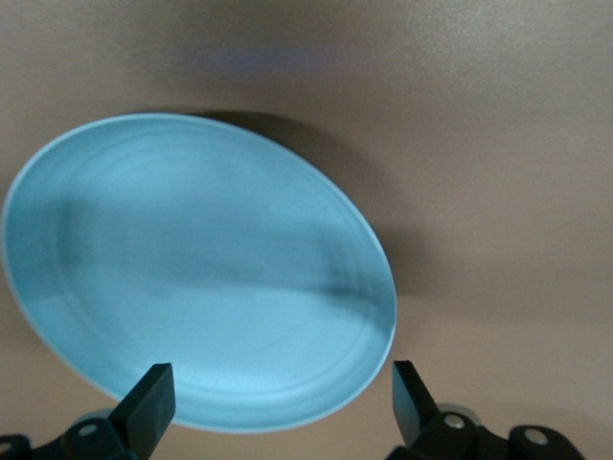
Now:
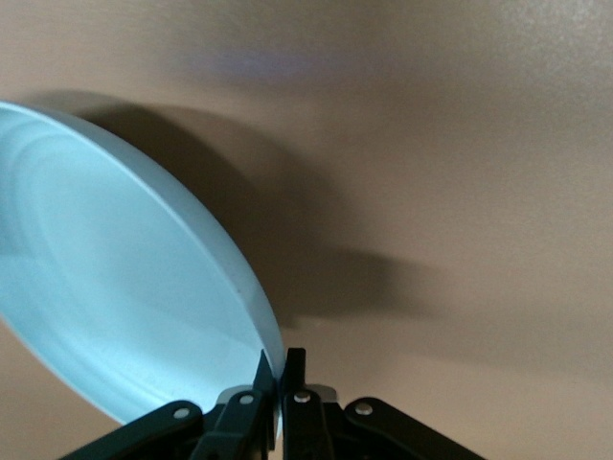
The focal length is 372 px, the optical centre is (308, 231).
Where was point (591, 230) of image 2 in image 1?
[511, 206]
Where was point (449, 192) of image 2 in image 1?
[401, 186]
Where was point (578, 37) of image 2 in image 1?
[482, 61]
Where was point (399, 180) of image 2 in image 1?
[360, 180]
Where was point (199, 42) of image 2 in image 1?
[179, 77]
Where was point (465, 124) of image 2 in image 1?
[407, 130]
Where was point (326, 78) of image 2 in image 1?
[291, 100]
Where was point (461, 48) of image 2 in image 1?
[397, 72]
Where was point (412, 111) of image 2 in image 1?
[364, 123]
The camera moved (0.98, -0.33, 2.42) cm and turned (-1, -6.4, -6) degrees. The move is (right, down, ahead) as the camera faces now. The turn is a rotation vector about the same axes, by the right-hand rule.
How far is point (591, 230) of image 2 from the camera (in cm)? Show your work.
Match in image 1: (511, 206)
Lens distortion: small
Corrected for the turn = (511, 206) rotated by (1, 6.4, 6) degrees = (571, 223)
Disparity in x = 571 − 591 = -20 px
Pixels from centre = 571 − 308 = 263 px
Depth = (focal length × move right − pixels from centre × move ahead) / disparity = (372 × 0.98 − 263 × 2.42) / (-20) = (364.56 − 636.46) / (-20) = -271.9 / (-20) = 13.6 cm
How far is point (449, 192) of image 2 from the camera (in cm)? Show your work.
Match in image 1: (401, 186)
Lens distortion: small
Corrected for the turn = (401, 186) rotated by (1, 6.4, 6) degrees = (452, 190)
Disparity in x = 452 − 449 = 3 px, too small to triangulate
Depth by eye ≈ 13.5 cm
